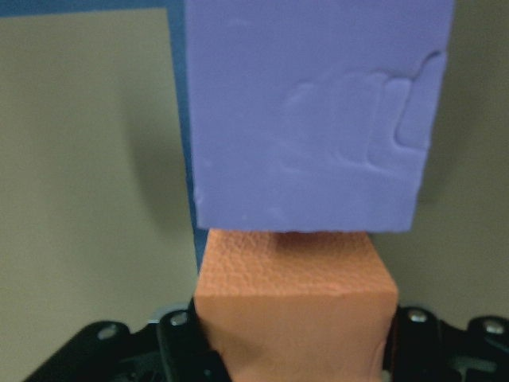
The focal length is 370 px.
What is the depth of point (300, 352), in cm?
11.2
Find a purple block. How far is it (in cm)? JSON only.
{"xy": [310, 111], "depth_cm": 8.9}
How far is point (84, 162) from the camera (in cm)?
15.8
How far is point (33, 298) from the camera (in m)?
0.184
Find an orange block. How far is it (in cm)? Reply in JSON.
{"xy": [294, 294], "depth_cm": 10.4}
